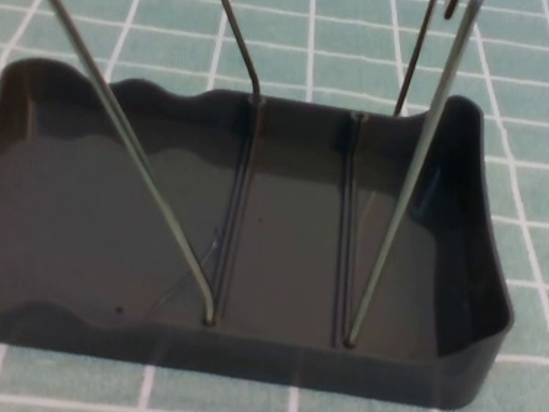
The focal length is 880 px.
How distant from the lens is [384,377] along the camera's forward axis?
36.8 centimetres

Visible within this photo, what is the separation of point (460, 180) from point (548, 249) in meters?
0.060

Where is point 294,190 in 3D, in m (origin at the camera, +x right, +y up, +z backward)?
(0.011, 0.008, -0.479)

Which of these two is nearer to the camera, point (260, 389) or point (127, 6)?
point (260, 389)

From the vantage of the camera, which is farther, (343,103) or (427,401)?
(343,103)

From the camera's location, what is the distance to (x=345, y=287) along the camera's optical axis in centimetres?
43.2

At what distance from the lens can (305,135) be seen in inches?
19.79

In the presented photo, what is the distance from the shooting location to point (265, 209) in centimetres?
46.7

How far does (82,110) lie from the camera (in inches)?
20.05

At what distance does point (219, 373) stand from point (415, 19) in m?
0.358

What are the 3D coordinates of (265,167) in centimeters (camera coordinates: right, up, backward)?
(-0.5, 2.1, -49.1)

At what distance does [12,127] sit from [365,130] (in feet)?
0.634

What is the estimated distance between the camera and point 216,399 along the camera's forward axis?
0.372 metres

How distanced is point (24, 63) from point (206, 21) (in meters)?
0.150

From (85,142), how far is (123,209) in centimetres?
5.6

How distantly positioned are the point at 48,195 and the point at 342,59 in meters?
0.229

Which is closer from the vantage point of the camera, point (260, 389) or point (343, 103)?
point (260, 389)

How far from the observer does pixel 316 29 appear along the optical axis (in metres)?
0.611

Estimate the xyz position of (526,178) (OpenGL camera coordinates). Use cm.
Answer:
(14.8, 1.6, -51.7)

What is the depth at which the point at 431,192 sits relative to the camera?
1.598 feet

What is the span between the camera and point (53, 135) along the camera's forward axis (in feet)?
1.610
